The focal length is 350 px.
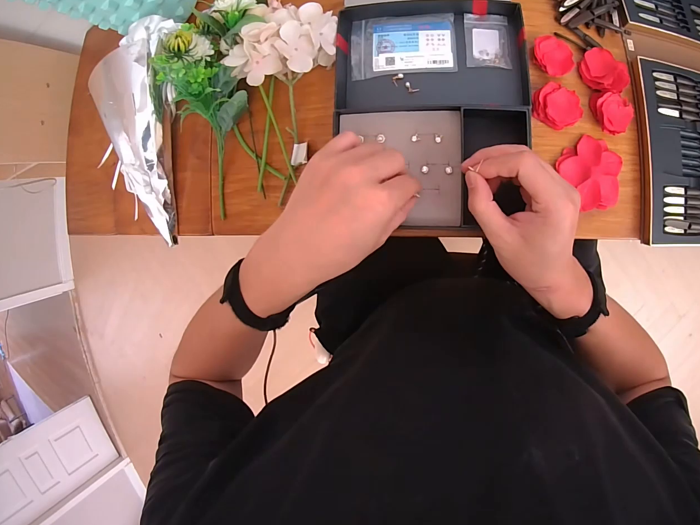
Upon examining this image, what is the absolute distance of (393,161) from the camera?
0.280 m

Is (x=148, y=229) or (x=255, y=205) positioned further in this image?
(x=148, y=229)

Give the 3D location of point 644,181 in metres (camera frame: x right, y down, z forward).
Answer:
(0.323, -0.086, 0.270)

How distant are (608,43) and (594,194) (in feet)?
0.649

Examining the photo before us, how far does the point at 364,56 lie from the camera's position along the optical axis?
341mm

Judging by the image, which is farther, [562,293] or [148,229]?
[148,229]

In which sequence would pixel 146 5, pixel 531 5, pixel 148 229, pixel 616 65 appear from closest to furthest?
pixel 616 65
pixel 531 5
pixel 146 5
pixel 148 229

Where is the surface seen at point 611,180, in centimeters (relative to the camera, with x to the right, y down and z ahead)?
(27.9, -8.6, 28.3)

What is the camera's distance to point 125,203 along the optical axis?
491mm

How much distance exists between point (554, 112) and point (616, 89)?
0.289ft

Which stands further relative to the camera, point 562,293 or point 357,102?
point 357,102

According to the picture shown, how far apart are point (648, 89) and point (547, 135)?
0.147 meters

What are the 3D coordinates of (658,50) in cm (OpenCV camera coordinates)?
(35.4, -24.9, 21.7)

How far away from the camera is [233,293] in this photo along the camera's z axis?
30.0 centimetres

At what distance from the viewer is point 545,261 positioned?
0.245m

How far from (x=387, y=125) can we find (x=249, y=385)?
35.9 cm

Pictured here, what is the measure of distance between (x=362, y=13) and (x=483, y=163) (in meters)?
0.249

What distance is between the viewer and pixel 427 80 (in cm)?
33.0

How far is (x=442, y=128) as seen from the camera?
0.312 meters

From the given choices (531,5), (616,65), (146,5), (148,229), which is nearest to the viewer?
(616,65)

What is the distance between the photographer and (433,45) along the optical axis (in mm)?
317

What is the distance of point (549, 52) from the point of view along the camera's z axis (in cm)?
27.4

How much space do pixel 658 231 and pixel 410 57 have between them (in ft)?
1.134
